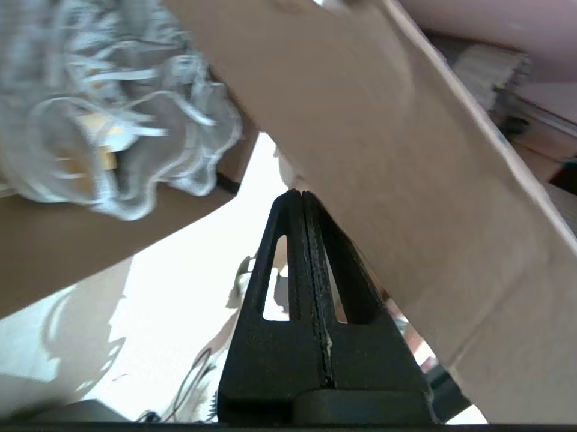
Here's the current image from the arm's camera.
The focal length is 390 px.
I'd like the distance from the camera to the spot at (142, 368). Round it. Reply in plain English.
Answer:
The estimated depth of the spot at (142, 368) from the camera is 79 cm.
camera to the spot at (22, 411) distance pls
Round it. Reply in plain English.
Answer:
The camera is separated from the spot at (22, 411) by 49 cm.
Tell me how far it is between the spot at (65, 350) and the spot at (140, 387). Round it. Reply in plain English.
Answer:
The spot at (140, 387) lies at a distance from the spot at (65, 350) of about 36 cm.
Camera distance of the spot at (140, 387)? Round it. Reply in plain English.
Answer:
The range from the camera to the spot at (140, 387) is 83 cm.
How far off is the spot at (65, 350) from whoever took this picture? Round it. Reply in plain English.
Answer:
In this image, the depth of the spot at (65, 350) is roughly 52 cm.
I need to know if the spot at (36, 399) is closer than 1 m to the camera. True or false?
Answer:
True.
